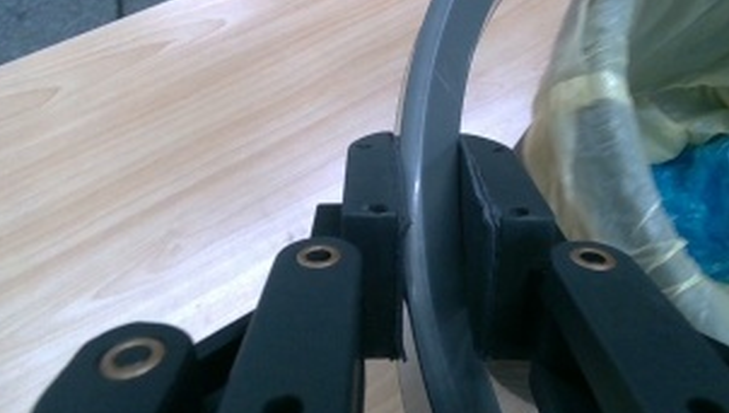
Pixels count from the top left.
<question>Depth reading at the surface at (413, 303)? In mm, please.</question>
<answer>Estimated at 90 mm.</answer>
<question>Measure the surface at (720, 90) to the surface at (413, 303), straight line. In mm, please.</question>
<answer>Roughly 306 mm.</answer>
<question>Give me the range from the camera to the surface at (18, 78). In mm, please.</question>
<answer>It's about 425 mm away.</answer>
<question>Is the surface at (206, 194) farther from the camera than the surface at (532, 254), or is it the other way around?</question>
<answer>The farther one is the surface at (206, 194).</answer>
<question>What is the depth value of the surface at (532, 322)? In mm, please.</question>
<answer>Roughly 83 mm from the viewpoint.</answer>
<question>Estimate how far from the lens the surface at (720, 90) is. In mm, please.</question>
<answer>Estimated at 299 mm.</answer>
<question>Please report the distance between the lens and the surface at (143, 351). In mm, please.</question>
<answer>It's 64 mm away.</answer>
